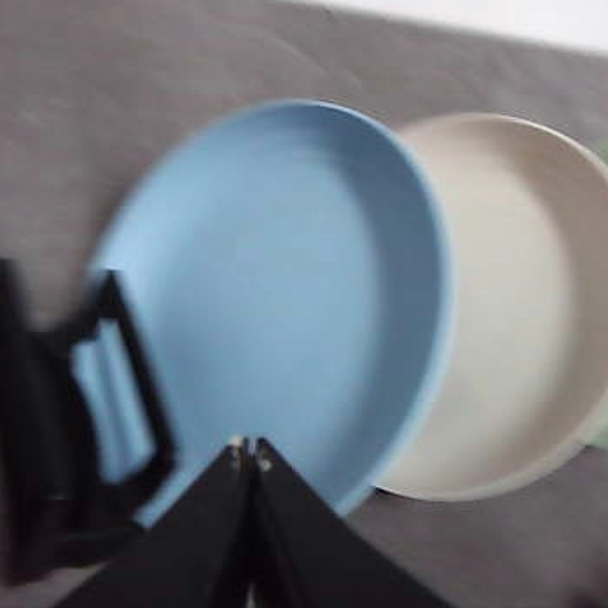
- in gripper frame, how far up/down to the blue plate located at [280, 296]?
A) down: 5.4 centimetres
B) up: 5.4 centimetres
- A)
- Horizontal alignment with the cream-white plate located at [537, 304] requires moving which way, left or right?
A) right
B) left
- A)
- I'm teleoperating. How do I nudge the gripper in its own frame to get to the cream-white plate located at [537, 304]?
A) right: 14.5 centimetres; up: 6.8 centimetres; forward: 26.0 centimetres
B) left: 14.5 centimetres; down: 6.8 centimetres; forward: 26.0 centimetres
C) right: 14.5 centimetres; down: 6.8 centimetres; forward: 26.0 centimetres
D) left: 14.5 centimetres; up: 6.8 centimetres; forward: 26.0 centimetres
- C)
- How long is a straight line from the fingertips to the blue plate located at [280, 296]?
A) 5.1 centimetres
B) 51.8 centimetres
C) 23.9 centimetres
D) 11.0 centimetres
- C)
